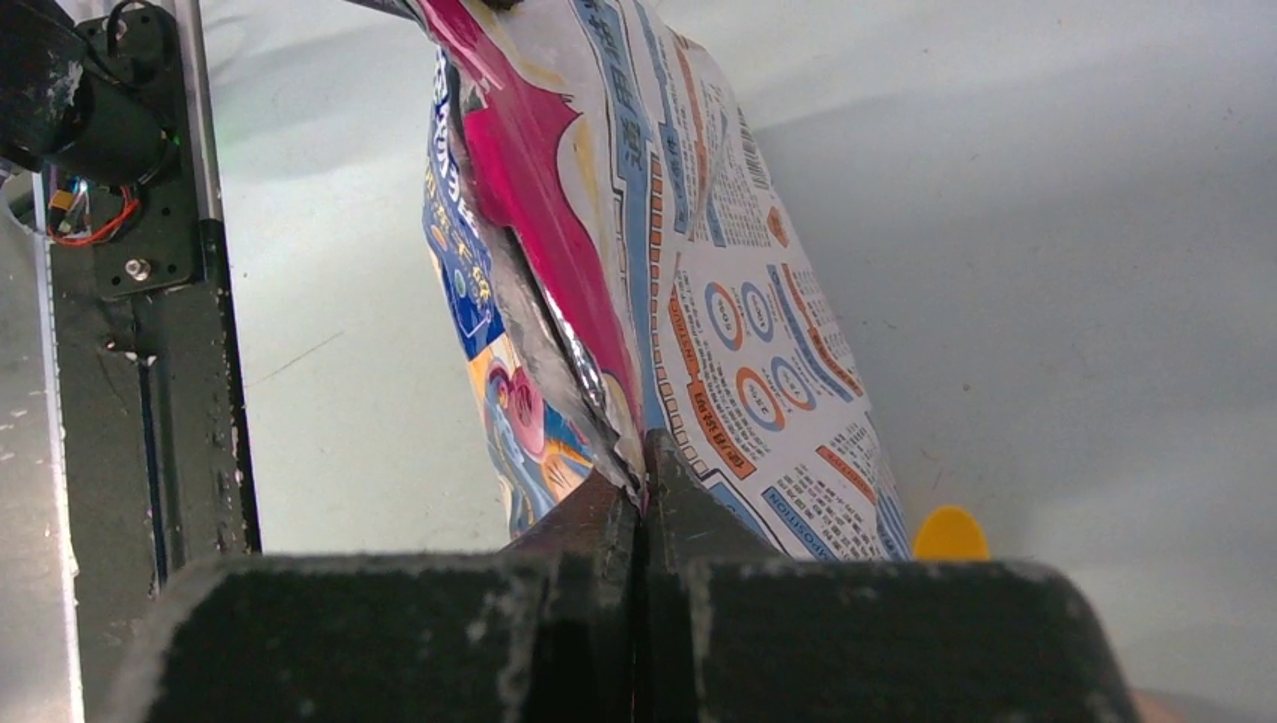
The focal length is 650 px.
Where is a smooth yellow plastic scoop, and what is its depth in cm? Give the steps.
Location: (950, 535)
Edges: (918, 532), (982, 534)
Size in pixels = √((982 - 918)² + (534 - 532)²) = 64 px
Actual size ≈ 3.8 cm
Distance = focal length × actual size / size in pixels = 650 × 3.8 / 64 = 38.6 cm
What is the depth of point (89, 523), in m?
0.419
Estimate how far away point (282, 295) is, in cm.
43.0
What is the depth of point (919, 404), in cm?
39.1
